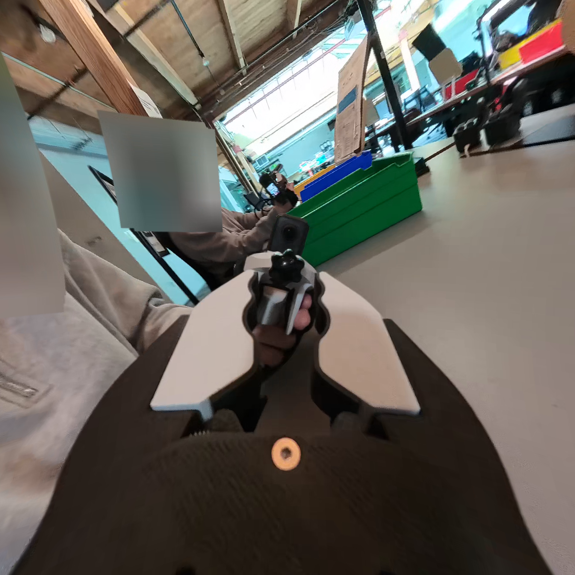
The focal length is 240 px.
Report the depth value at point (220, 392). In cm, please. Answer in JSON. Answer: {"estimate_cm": 6.6}
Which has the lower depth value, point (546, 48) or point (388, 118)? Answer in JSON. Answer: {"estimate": "point (546, 48)"}
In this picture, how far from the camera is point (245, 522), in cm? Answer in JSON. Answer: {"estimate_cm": 4.2}
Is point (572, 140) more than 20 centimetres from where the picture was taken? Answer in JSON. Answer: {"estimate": true}
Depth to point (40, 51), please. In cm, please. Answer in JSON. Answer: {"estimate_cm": 272.5}
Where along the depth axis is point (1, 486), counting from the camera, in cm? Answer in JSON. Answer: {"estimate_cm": 15.4}
